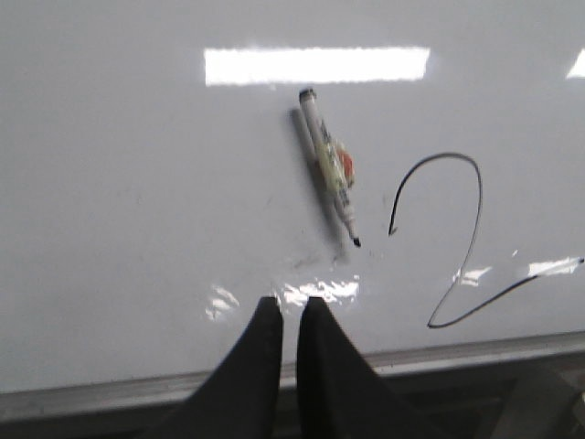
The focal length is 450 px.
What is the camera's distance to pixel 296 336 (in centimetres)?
34.0

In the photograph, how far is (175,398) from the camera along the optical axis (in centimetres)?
30.5

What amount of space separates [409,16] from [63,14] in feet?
0.943

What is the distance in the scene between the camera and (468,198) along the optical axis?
0.401m

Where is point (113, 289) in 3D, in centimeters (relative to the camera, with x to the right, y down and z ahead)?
(-12.4, 6.1, 31.3)

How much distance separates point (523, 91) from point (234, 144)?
0.940 ft

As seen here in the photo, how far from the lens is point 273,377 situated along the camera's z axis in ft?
0.257

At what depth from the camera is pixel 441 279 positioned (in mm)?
381

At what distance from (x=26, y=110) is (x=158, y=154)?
0.302 ft

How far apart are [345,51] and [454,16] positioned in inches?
4.86

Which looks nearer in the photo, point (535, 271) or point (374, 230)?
point (374, 230)

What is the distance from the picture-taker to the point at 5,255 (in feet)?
0.984

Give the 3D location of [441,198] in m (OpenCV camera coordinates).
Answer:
(0.129, -0.002, 0.394)

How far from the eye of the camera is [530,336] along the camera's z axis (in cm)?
39.3

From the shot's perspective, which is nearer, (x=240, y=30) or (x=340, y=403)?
(x=340, y=403)

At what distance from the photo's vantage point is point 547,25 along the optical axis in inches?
18.15

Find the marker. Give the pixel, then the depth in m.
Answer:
[328,165], 0.351 m

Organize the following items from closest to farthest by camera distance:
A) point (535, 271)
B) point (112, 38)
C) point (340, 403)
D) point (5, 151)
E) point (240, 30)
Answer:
point (340, 403)
point (5, 151)
point (112, 38)
point (240, 30)
point (535, 271)
